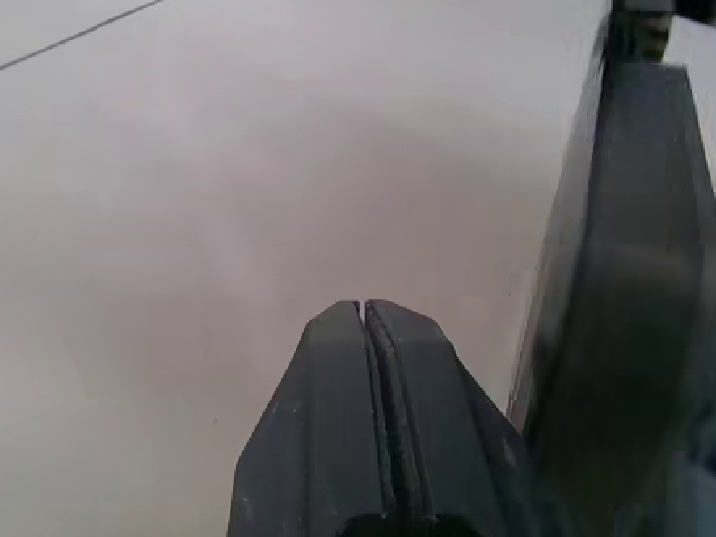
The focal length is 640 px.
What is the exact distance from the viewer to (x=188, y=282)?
16.6 centimetres

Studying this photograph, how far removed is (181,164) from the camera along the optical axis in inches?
7.97

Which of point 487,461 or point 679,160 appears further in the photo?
point 679,160

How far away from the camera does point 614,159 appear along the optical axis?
0.090 m

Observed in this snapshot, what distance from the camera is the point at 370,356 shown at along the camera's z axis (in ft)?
0.249

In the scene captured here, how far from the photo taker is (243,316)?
163mm

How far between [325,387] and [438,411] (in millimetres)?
12

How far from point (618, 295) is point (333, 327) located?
0.033 meters

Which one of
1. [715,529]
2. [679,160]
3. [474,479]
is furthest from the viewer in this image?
[715,529]

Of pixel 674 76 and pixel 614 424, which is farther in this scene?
pixel 674 76

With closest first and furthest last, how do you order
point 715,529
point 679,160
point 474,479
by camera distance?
point 474,479, point 679,160, point 715,529

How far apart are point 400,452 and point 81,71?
21.3cm

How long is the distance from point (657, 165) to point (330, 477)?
2.45 inches

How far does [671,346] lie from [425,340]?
2.6 cm

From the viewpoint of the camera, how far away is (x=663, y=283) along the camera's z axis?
0.071m

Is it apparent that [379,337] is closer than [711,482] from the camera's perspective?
Yes

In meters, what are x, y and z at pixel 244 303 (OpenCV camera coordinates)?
(-0.030, 0.009, 0.166)

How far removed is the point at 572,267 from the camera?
7.3cm

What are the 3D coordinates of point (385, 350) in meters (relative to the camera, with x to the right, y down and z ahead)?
(0.003, 0.010, 0.076)

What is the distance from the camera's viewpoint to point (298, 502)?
0.194 feet

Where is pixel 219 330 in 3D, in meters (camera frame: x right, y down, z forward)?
(-0.035, 0.016, 0.157)

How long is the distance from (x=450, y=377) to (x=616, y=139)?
0.046m

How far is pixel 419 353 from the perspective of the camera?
76 millimetres
